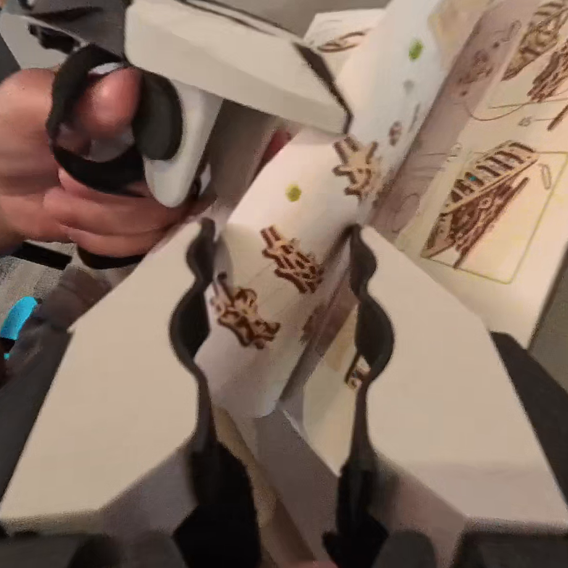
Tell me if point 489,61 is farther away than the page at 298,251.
Yes
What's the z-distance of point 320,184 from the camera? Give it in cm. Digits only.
12.8
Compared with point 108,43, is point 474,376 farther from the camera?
No
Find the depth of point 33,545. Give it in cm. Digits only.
6.1
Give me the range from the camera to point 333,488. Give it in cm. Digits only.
17.1
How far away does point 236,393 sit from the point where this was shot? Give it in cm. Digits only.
15.4
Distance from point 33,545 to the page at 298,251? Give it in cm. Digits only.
9.2
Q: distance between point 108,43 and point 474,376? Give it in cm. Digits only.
12.6
